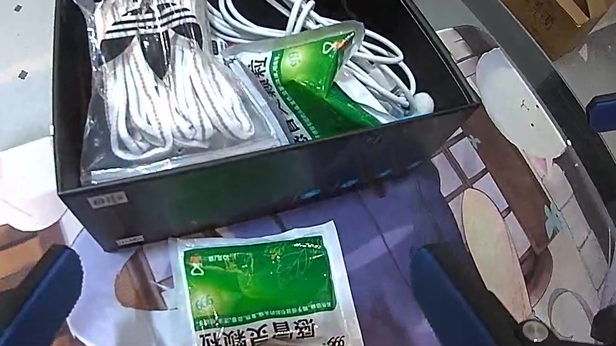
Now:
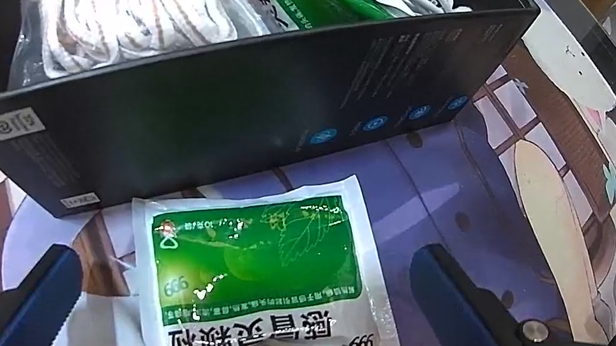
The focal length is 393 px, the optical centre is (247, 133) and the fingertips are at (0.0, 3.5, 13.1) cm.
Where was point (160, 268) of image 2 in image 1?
[191, 289]
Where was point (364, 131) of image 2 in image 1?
[341, 188]
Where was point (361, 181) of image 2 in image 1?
[337, 225]
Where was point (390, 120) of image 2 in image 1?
[361, 180]
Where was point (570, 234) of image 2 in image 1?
[508, 264]
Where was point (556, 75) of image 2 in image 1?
[508, 129]
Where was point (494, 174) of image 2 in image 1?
[443, 217]
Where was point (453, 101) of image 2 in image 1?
[411, 164]
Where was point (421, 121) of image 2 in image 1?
[386, 177]
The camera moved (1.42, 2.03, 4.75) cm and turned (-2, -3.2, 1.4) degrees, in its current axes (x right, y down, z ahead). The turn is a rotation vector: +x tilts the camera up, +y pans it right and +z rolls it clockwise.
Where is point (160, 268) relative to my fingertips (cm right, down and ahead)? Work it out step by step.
Same point in image 1: (191, 289)
Lens distortion: small
With the camera's turn undone = (191, 289) rotated by (2, 3.2, -1.4) degrees = (217, 273)
Disparity in x = 217 - 160 = 57 px
Pixels from centre = 217 - 247 = -30 px
Depth = (focal length * move right - pixels from centre * move ahead) / disparity = (393 * 1.42 - (-30) * 4.75) / 57 = (558.06 - (-142.5)) / 57 = 700.56 / 57 = 12.3 cm
Right of the camera ~ -2.9 cm
Down from the camera ~ 4.5 cm
Offset = (right, down, depth) - fingertips = (-2.9, 4.5, 12.3) - (0.0, 3.5, 13.1) = (-2.9, 1.0, -0.8) cm
Between the fingers? maybe
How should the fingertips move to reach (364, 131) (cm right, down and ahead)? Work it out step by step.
Same point in image 1: (341, 188)
Lens distortion: small
With the camera's turn undone = (341, 188) rotated by (2, 3.2, -1.4) degrees = (365, 172)
Disparity in y = 172 - 131 = 41 px
Pixels from centre = 172 - 133 = 39 px
Depth = (focal length * move down - pixels from centre * move ahead) / disparity = (393 * 2.03 - 39 * 4.75) / 41 = (797.79 - 185.25) / 41 = 612.54 / 41 = 14.9 cm
Right of the camera ~ 4.6 cm
Down from the camera ~ 0.0 cm
Offset = (right, down, depth) - fingertips = (4.6, 0.0, 14.9) - (0.0, 3.5, 13.1) = (4.6, -3.5, 1.8) cm
Between the fingers? no
